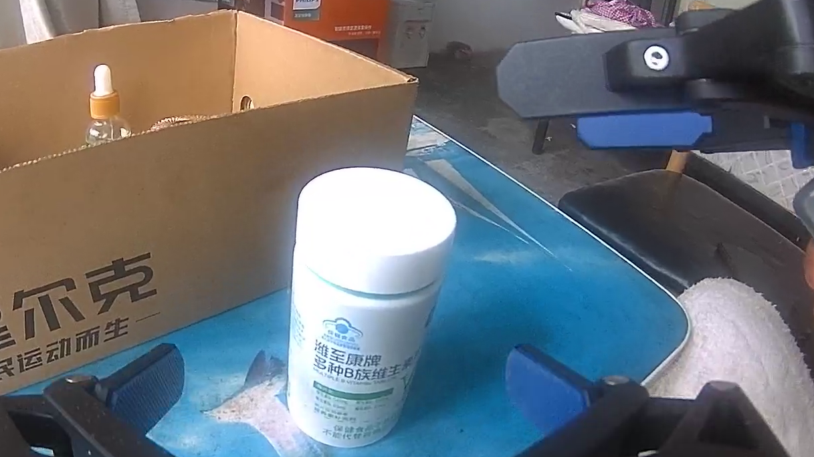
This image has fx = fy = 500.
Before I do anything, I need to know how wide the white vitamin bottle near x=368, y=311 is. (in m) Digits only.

0.048

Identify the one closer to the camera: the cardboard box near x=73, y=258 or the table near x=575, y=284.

cardboard box

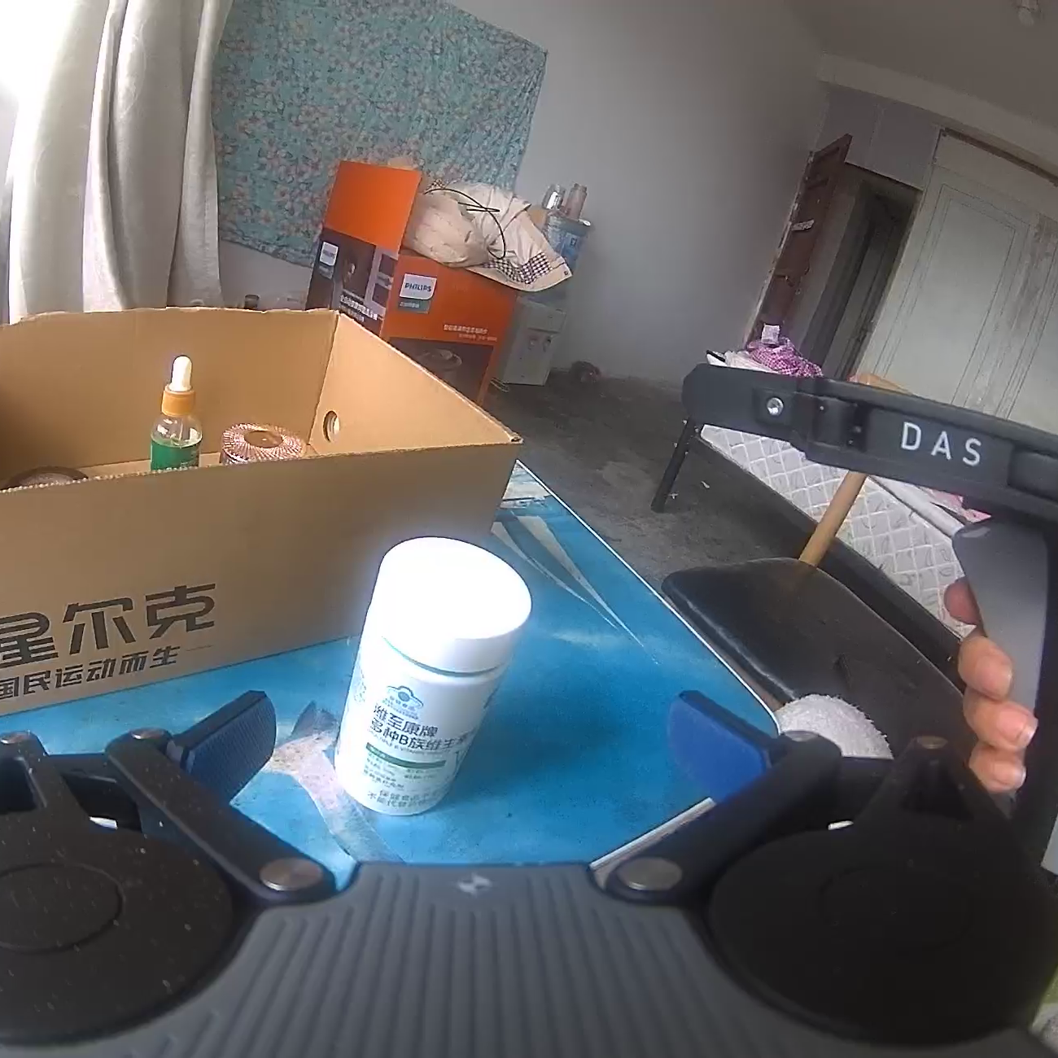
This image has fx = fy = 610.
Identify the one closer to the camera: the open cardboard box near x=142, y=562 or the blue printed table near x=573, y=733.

open cardboard box

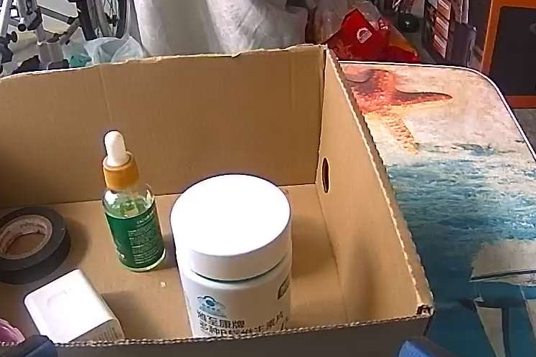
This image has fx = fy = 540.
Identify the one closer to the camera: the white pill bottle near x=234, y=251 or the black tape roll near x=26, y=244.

white pill bottle

